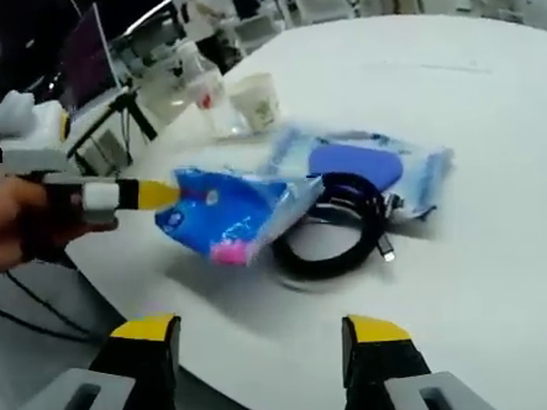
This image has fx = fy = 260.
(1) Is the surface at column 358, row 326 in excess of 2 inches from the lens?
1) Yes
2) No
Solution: 1
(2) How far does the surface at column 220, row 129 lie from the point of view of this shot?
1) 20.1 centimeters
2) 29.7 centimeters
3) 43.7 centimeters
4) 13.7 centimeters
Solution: 3
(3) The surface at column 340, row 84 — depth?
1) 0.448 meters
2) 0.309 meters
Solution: 1
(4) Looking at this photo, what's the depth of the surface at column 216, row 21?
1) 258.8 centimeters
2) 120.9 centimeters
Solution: 1
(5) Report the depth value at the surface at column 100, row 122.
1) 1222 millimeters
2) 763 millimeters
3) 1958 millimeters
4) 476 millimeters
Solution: 4
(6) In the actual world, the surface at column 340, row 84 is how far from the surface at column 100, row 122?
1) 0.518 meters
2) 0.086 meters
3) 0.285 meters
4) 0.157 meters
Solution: 1
